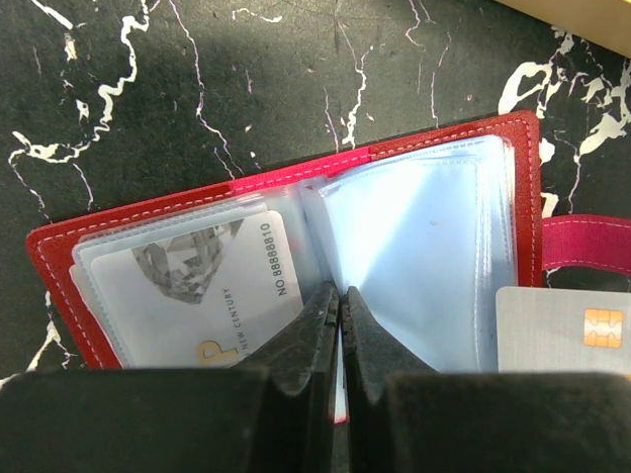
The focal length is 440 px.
Can you see whether the surface at 467,290 or the surface at 566,367 is farther from the camera?
A: the surface at 467,290
B: the surface at 566,367
-> A
i need the depth for the surface at 418,161
A: 295 mm
B: 197 mm
C: 88 mm
D: 131 mm
-> D
Which object, the surface at 254,57 or the surface at 406,336, has more distance to the camera?
A: the surface at 254,57
B: the surface at 406,336
-> B
Estimate how far from the lens the surface at 259,145 is.
A: 224 mm
B: 131 mm
C: 385 mm
-> B
What distance separates the surface at 588,90 from the camera?
A: 85 mm
B: 142 mm
-> B
distance the surface at 254,57 and the surface at 467,290
A: 98 mm
B: 216 mm
C: 474 mm
-> A
